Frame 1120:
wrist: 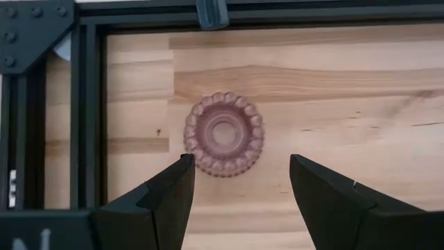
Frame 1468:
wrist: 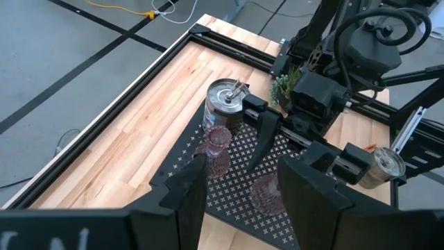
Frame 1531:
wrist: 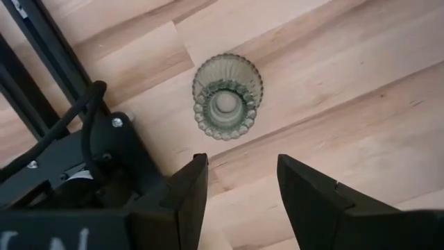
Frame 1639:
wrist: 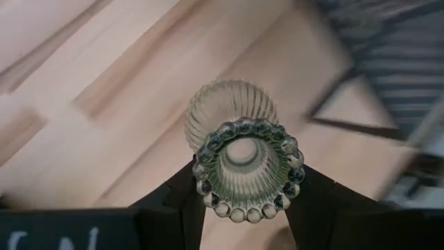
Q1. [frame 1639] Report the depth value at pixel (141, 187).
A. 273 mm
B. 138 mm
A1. A.

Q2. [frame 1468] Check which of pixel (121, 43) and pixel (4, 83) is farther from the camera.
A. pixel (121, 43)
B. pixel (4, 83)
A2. A.

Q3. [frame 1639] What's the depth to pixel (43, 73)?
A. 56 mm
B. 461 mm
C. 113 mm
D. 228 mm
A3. D.

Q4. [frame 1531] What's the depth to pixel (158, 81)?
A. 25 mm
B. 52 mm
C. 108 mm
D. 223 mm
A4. D.

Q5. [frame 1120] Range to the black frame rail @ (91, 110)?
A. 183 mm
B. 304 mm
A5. A.

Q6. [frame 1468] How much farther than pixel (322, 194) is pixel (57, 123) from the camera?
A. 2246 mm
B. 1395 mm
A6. B.

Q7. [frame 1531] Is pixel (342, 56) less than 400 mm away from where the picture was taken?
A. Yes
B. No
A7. A.

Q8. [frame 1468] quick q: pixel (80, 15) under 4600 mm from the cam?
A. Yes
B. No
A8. A.

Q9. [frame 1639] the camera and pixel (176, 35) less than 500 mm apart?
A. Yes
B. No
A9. A.

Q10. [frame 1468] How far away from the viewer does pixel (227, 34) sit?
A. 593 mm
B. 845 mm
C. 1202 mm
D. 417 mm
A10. B.

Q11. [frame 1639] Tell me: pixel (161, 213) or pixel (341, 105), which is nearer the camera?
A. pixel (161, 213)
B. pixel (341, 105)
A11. A.

